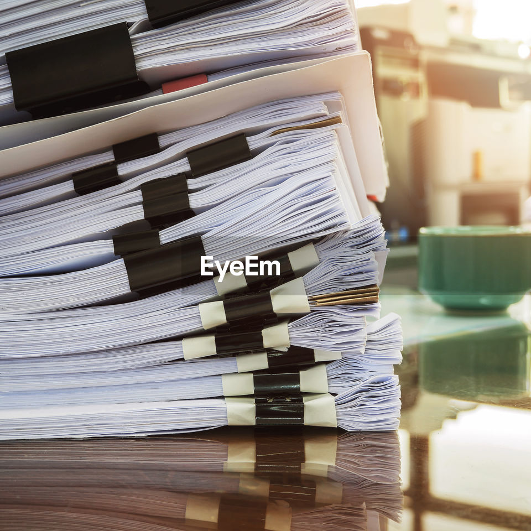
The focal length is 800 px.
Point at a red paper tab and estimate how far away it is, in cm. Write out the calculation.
Position in the image: (184, 83)
Edge pixels: (162, 89), (206, 77)
Size in pixels = sqrt((206 - 162)**2 + (89 - 77)**2) = 46 px
True size ~ 2.0 cm
Depth = focal length * true size / size in pixels = 800 * 2.0 / 46 = 34.8 cm
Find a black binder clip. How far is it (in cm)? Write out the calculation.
Position in the image: (74, 73)
Edge pixels: (12, 86), (134, 60)
Size in pixels = sqrt((134 - 12)**2 + (86 - 60)**2) = 125 px
True size ~ 5.3 cm
Depth = focal length * true size / size in pixels = 800 * 5.3 / 125 = 33.9 cm
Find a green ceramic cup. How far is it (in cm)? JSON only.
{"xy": [480, 265], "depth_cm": 61.1}
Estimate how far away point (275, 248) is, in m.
0.336
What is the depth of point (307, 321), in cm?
33.5
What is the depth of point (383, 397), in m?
0.339
